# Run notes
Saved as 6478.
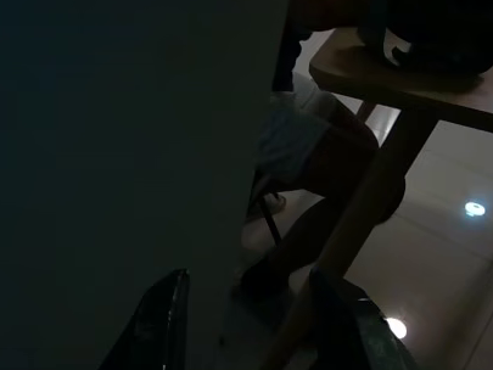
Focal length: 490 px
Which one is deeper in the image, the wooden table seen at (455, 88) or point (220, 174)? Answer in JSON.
{"estimate": "wooden table seen at (455, 88)"}
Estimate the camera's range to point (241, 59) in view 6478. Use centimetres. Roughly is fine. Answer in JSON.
{"estimate_cm": 37}
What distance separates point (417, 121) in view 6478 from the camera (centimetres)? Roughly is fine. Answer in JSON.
{"estimate_cm": 62}
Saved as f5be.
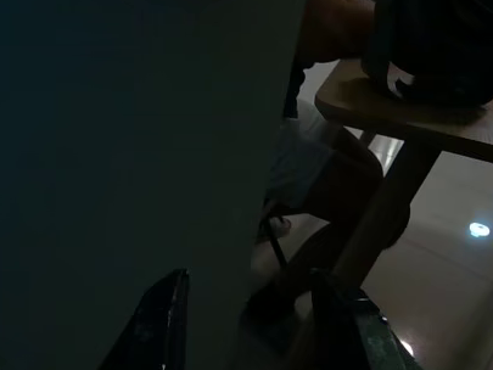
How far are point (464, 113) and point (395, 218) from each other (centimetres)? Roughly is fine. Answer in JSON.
{"estimate_cm": 19}
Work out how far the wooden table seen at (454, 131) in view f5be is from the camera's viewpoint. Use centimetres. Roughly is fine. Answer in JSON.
{"estimate_cm": 55}
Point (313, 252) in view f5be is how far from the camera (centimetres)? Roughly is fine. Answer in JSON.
{"estimate_cm": 110}
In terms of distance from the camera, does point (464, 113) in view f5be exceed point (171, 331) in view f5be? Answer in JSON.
{"estimate": true}
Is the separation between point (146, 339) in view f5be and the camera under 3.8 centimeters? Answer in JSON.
{"estimate": false}
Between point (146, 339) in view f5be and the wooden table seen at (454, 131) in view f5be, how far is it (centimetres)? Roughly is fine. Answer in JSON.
{"estimate_cm": 54}
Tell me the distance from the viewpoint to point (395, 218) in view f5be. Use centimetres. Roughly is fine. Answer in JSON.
{"estimate_cm": 73}
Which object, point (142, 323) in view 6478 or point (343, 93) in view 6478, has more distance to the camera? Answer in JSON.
{"estimate": "point (343, 93) in view 6478"}
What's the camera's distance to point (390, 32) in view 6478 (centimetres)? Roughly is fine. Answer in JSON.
{"estimate_cm": 62}
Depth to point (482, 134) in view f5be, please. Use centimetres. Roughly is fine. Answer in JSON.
{"estimate_cm": 56}
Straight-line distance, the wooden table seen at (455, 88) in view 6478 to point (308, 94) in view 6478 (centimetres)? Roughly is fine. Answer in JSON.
{"estimate_cm": 50}
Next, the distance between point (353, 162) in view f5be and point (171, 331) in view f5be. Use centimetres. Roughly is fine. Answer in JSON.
{"estimate_cm": 93}
